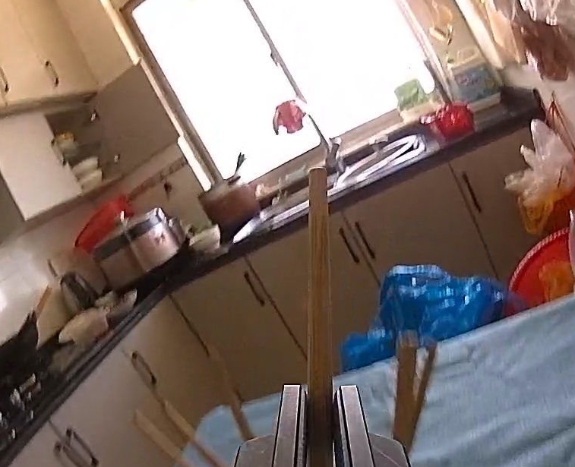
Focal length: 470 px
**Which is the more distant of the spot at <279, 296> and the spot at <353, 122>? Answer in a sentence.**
Measured from the camera, the farther of the spot at <279, 296> and the spot at <353, 122> is the spot at <353, 122>.

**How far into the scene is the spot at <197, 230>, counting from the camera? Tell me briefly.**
The spot at <197, 230> is at a depth of 2.17 m.

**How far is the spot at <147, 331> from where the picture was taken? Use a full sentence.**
The distance from the camera to the spot at <147, 331> comes out to 1.52 m.

